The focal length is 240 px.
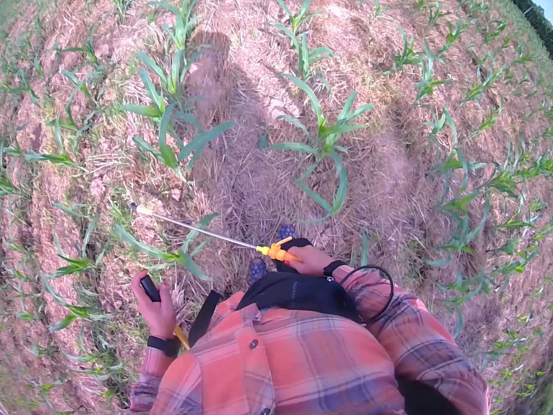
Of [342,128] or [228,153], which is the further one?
[228,153]

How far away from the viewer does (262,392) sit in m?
0.157

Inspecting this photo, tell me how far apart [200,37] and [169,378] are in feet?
5.496

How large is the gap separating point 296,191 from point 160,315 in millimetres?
984

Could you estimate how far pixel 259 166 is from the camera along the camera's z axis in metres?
1.244

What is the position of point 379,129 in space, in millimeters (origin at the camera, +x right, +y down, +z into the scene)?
(621, -469, 1270)

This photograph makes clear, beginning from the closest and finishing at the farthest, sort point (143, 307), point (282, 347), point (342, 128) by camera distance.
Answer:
point (282, 347) < point (143, 307) < point (342, 128)

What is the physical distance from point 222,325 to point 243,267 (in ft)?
2.848

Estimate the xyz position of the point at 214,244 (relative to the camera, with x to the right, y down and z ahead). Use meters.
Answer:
(-0.319, 0.191, 1.176)

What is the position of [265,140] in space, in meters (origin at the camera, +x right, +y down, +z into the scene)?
(-0.061, -0.370, 1.259)

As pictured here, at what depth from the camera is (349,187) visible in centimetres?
122.6

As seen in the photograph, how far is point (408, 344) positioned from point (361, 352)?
0.258 feet

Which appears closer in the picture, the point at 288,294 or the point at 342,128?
the point at 288,294

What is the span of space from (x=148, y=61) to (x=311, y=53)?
915 mm

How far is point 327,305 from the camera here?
14.41 inches

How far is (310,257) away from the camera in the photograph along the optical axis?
1.787 feet

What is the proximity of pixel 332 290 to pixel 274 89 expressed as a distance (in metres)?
1.252

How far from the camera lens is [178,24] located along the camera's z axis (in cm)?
97.9

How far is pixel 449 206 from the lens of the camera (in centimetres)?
117.6

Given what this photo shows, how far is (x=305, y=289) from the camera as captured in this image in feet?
1.222

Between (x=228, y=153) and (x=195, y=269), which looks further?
(x=228, y=153)

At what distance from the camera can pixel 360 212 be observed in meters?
1.216

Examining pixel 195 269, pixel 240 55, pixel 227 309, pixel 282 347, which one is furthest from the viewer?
pixel 240 55
